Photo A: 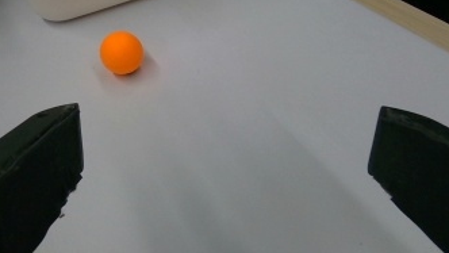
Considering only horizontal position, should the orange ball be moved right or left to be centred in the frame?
right
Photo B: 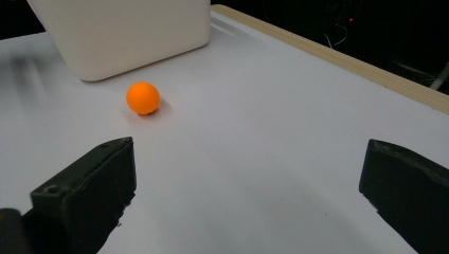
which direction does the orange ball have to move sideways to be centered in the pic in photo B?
right
